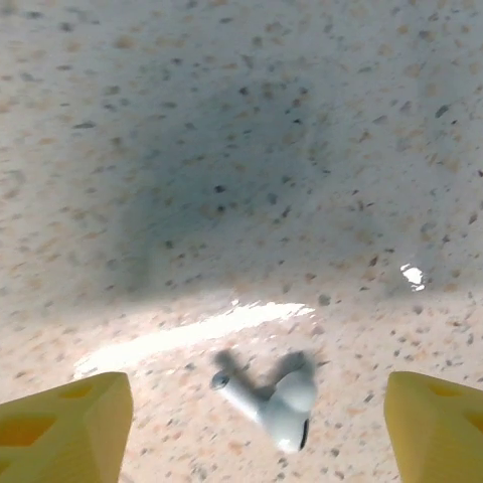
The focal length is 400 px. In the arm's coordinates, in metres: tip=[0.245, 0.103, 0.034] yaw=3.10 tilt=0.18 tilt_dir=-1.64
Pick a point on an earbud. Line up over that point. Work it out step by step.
Earbud: at (283, 415)
Spot straight below the gripper: (256, 336)
Offset right in the image ≈ 0.008 m
Offset up in the image ≈ -0.028 m
Image right, in the arm's axes = (cos(yaw), sin(yaw)) = (cos(3.10), sin(3.10)) = (-0.999, 0.042)
Image up, in the arm's axes = (-sin(yaw), cos(yaw)) = (-0.042, -0.999)
Move = offset right × image right + offset up × image up = 0.008 × (-0.999, 0.042) + (-0.028) × (-0.042, -0.999) = (-0.007, 0.028) m
New position = tip + move = (0.245, 0.103) + (-0.007, 0.028) = (0.238, 0.131) m
Distance to move = √((-0.007)² + 0.028²) = 0.029 m
Lined up to begin with (within 0.02 m)? 0.029 ≥ 0.02, so no
